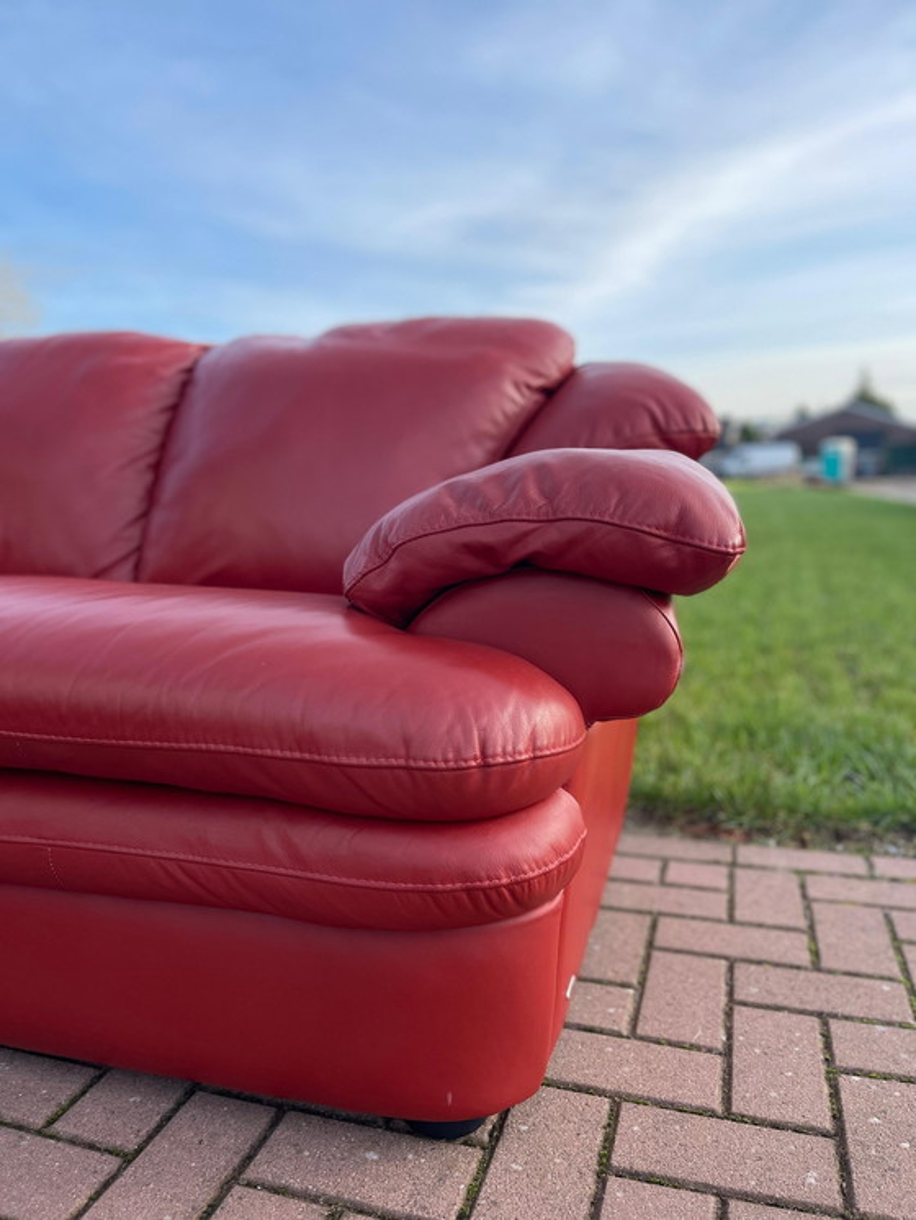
Prompt: I'm wondering how far the grey paving brick seen at (727, 1155) is from the dark sofa foot seen at (445, 1129).
Response: 0.25 meters

Prompt: Of the rolled arm cushion seen at (550, 529) and the sofa backrest cushion seen at (336, 440), is the latter farther from the camera? Return a boolean.
Response: true

Prompt: How far back from the lens is the grey paving brick seen at (727, 1155)?
Response: 1.29 meters

Prompt: Does the camera see the surface at (583, 486) from a shorter distance than the surface at (663, 815)? Return a boolean.
Response: true

Prompt: Out of the dark sofa foot and the surface at (808, 1000), which is closer in?
Response: the dark sofa foot

Prompt: Estimate the true distance between the rolled arm cushion seen at (550, 529) and the sofa backrest cushion seen at (336, 440).
Response: 0.58 meters

Prompt: what depth is the surface at (290, 507) at
Response: 1.82 meters

